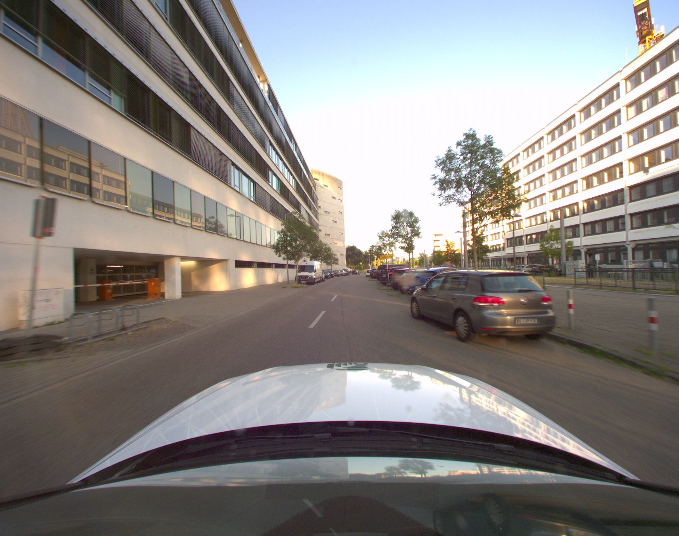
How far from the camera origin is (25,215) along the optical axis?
24.1 feet

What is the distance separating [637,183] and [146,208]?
152 feet

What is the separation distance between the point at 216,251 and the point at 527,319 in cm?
1764

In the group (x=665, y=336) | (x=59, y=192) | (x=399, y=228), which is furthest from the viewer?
(x=399, y=228)

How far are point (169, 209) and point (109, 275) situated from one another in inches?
270

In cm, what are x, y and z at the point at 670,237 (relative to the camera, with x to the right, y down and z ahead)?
(3345, -294, 2602)

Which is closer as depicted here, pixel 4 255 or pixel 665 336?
pixel 665 336

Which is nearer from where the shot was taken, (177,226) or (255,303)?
(255,303)

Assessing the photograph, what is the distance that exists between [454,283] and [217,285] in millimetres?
17927

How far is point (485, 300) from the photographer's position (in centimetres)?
483

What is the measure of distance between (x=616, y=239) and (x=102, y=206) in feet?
157

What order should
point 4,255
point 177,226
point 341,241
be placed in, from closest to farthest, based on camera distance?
point 4,255 < point 177,226 < point 341,241

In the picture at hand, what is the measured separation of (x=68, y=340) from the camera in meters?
5.34

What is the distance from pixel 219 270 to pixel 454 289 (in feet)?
58.8

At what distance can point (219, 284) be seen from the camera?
1913 centimetres

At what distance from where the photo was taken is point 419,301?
293 inches

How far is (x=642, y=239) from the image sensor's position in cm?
2862

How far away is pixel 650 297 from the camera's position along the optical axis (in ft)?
28.6

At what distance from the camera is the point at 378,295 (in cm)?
1514

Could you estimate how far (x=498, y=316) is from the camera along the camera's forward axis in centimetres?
466

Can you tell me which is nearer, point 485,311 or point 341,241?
point 485,311

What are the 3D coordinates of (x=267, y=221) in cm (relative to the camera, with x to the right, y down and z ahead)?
(-833, -479, 2738)

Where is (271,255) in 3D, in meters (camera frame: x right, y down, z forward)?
(-8.26, -1.28, 28.75)
